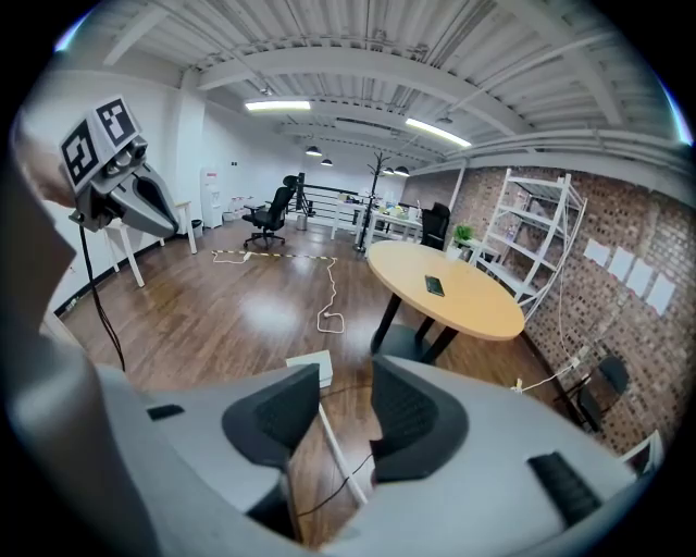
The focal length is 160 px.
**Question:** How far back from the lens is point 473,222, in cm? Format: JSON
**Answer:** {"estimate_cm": 301.9}

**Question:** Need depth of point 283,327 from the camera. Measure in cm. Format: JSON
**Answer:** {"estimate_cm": 122.0}

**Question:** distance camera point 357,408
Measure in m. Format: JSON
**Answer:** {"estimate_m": 0.808}

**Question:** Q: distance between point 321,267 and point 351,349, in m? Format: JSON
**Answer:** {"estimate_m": 1.275}

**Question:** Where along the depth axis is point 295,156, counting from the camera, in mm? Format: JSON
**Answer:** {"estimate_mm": 5550}

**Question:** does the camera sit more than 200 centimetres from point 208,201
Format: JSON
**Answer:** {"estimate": true}

